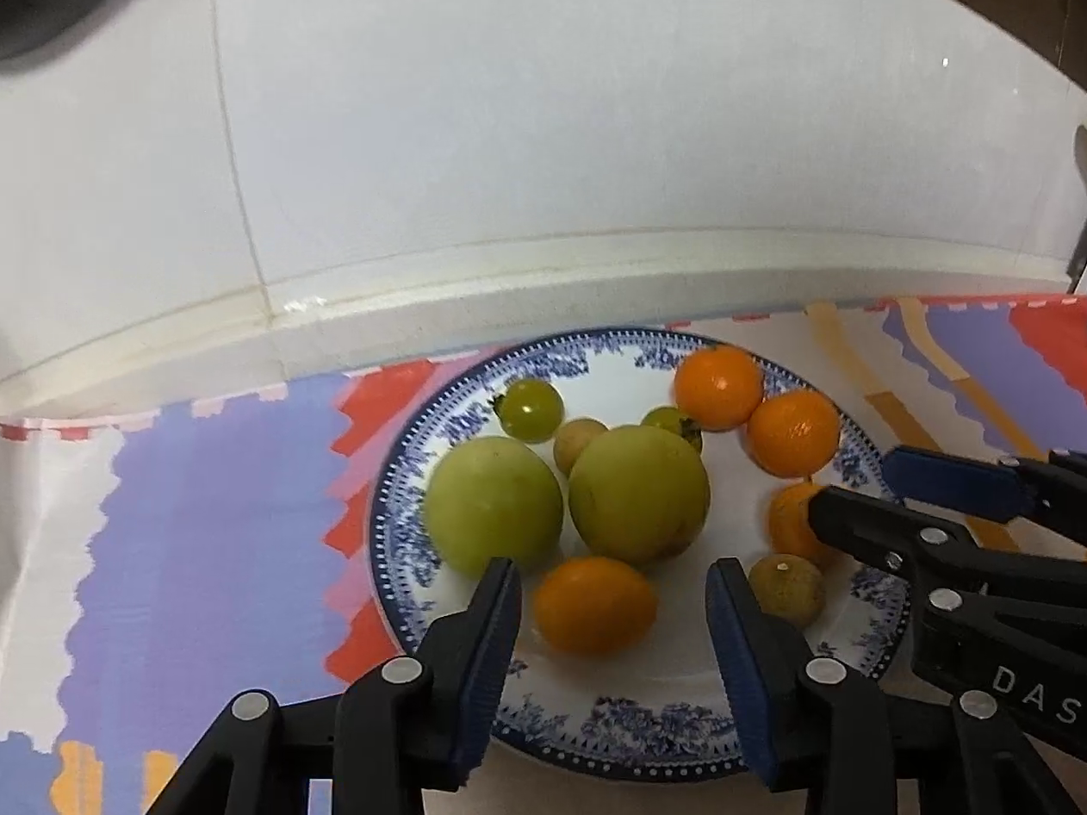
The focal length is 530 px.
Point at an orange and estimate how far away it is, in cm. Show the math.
Location: (593, 604)
Edge pixels: (595, 556), (595, 655)
Apparent size = 655 - 556 = 99 px
Physical size ~ 3.0 cm
Depth = focal length * physical size / apparent size = 530 * 3.0 / 99 = 16.1 cm
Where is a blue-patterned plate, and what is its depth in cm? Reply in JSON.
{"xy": [645, 712], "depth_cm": 14.5}
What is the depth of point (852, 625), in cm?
16.7
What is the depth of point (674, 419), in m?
0.211
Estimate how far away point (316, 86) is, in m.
0.165
